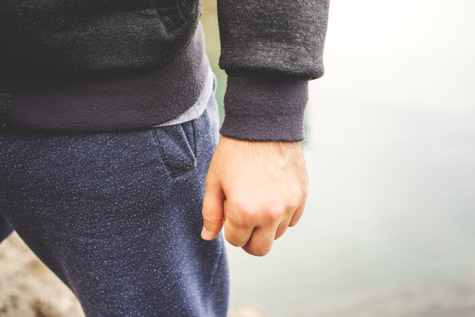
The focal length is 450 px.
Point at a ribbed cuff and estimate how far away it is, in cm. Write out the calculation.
Pixel: (265, 107)
Opposite edges: (224, 109), (306, 105)
Size in pixels = √((306 − 224)² + (109 − 105)²) = 82 px
Physical size ≈ 7.8 cm
Distance from the camera = focal length × physical size / size in pixels = 450 × 7.8 / 82 = 42.8 cm
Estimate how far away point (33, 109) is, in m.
0.433
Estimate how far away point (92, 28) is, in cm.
41.2
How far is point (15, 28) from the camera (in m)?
0.401
